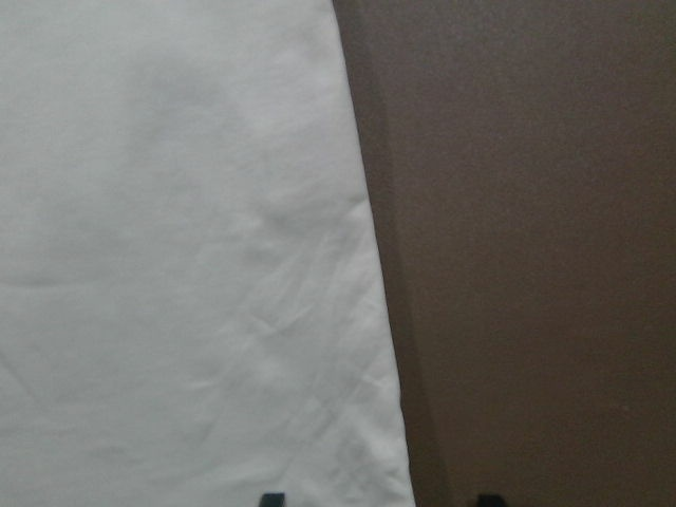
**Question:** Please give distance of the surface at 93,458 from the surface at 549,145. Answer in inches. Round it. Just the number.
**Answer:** 7

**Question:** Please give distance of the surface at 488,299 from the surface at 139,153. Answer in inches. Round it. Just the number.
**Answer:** 5

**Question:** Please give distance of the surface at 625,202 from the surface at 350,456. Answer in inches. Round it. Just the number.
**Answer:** 5

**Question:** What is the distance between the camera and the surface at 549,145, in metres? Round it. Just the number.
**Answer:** 0.15

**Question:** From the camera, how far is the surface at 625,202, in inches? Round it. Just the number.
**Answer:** 6

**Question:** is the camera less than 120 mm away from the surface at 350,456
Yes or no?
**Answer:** no

